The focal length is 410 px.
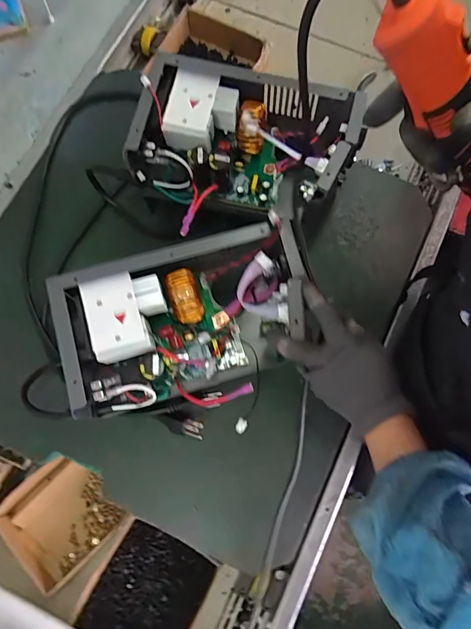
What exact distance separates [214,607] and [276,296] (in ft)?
1.432

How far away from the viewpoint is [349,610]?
3.836 ft

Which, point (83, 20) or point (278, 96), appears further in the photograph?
point (83, 20)

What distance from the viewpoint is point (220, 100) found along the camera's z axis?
1.630 ft

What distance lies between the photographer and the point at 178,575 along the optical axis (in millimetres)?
563

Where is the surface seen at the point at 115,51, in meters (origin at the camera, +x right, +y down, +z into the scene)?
(-0.196, -0.437, 0.698)

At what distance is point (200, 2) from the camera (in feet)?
2.519

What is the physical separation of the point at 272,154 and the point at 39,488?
0.580 m

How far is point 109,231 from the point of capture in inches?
24.32

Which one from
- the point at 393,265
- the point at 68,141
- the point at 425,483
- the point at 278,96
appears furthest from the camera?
the point at 68,141

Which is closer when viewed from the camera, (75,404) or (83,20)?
(75,404)

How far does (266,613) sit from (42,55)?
0.928m

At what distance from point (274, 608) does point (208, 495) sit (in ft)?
0.569

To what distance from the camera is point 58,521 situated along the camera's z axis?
2.017ft

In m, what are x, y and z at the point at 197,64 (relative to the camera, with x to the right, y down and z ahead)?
(-0.044, -0.298, 0.496)

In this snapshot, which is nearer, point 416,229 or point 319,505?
point 319,505

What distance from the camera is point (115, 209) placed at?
63.1cm

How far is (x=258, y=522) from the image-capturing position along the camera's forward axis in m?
0.496

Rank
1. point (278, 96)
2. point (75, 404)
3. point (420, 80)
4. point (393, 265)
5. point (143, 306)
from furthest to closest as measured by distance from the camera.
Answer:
point (393, 265) > point (278, 96) > point (143, 306) > point (75, 404) > point (420, 80)

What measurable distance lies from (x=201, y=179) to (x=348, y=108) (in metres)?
0.196

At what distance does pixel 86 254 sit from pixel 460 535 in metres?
0.544

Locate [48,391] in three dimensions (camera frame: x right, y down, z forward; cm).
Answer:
(-26.1, 10.8, 59.5)

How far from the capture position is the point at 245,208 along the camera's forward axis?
0.542m
